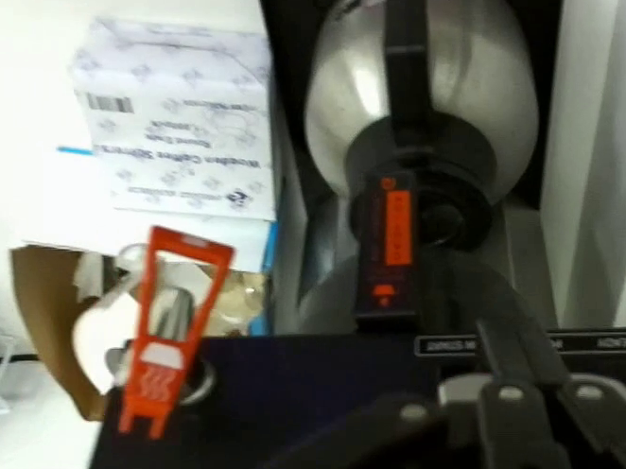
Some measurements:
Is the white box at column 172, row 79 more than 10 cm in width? yes
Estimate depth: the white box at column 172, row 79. It's about 50.6 cm away.
